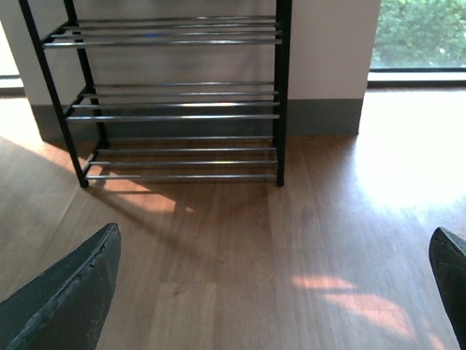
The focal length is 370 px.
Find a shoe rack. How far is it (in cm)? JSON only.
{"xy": [233, 157], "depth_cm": 104.2}
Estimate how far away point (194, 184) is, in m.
0.93
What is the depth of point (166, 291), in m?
0.67
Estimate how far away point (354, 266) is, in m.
0.71
